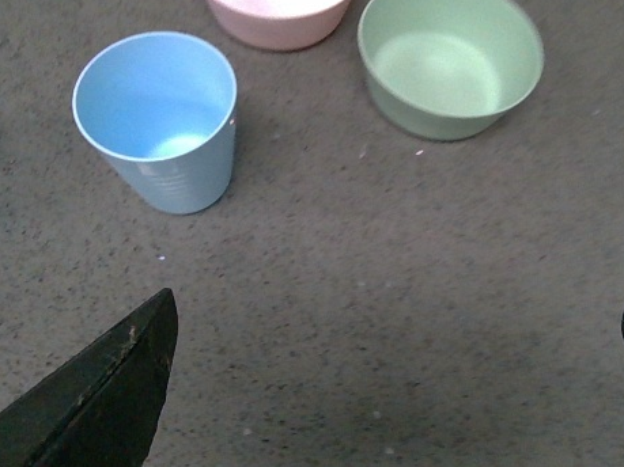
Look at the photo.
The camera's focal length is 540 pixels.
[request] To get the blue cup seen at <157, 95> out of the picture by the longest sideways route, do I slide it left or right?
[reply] right
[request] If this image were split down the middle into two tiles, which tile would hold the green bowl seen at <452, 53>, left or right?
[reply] right
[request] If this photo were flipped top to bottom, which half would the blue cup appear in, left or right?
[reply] left
